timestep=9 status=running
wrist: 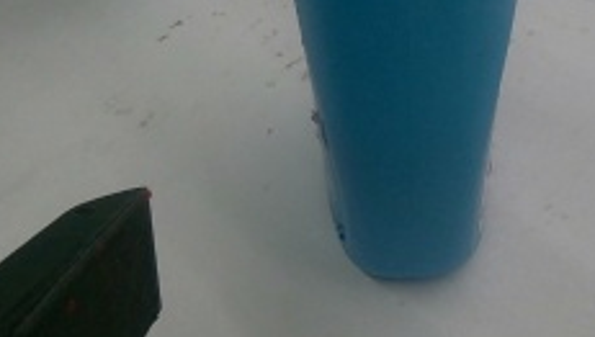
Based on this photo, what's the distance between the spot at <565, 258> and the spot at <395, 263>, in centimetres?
6.9
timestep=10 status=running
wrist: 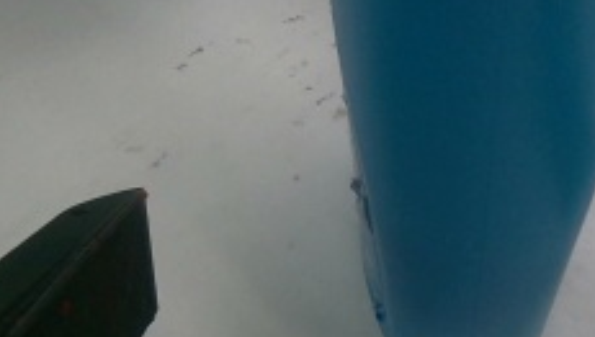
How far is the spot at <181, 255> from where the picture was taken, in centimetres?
23.6
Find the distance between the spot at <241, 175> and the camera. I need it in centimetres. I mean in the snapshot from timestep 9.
26.8
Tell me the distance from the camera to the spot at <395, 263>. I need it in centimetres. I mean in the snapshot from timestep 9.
21.6
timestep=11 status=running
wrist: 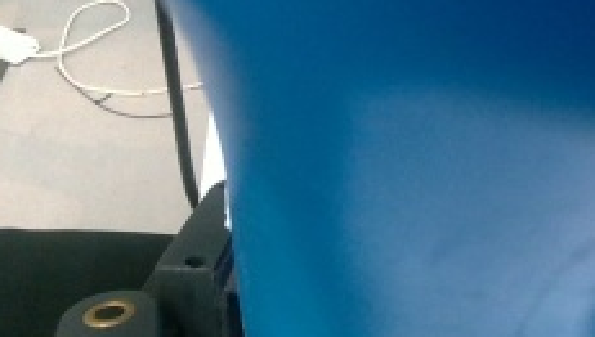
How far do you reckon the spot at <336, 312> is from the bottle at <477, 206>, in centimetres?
2.1
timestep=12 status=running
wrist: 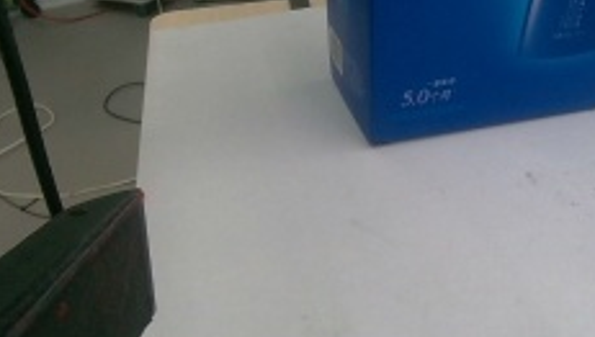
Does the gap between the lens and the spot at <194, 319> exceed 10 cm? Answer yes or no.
Yes
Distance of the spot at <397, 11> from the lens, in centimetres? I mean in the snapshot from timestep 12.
30.8
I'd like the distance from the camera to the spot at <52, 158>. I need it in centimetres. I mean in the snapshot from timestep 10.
28.6
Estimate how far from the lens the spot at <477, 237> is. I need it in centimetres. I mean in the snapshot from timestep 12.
28.5
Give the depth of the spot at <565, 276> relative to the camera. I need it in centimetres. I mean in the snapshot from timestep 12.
25.8
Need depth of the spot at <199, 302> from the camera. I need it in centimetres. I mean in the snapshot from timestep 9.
23.7
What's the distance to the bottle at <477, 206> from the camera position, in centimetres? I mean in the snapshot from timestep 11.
4.9
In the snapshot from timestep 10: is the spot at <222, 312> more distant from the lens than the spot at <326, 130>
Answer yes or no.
No
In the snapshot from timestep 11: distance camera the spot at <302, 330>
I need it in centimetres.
6.5
